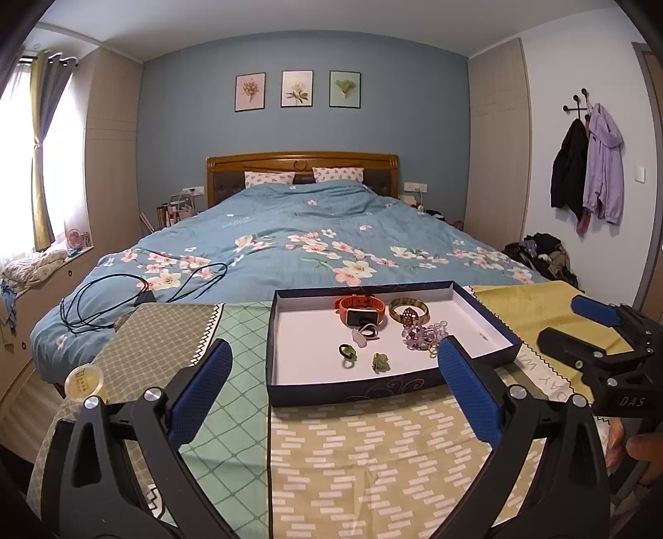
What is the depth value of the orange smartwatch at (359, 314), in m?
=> 0.33 m
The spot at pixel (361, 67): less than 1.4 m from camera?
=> No
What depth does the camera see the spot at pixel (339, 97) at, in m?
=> 2.03 m
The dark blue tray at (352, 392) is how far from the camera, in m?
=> 0.22 m
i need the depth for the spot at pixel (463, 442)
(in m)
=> 0.17 m
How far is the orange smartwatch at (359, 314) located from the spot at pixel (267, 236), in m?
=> 0.65 m
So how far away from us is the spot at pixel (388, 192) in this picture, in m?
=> 2.31 m
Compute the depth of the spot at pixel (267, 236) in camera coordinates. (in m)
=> 0.90 m
